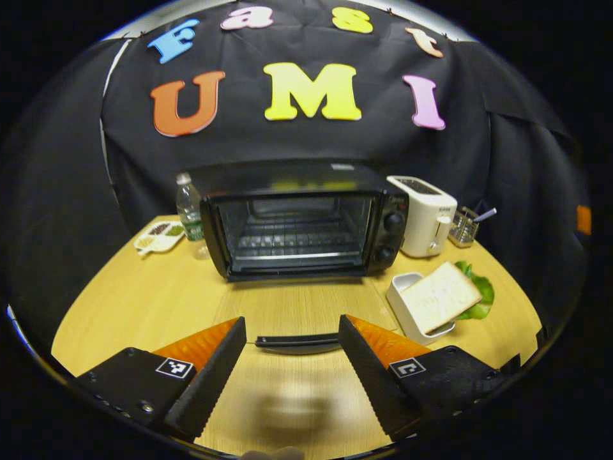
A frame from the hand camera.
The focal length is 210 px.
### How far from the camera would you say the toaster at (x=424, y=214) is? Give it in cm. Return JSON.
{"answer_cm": 35.5}

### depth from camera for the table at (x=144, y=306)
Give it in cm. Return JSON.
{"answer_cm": 26.2}

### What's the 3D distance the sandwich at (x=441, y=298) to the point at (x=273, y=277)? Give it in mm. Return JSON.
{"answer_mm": 281}

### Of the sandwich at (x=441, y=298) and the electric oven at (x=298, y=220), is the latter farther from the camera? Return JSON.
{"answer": true}

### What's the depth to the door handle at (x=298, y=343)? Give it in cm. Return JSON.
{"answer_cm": 22.4}

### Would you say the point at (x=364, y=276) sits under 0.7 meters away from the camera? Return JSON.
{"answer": true}

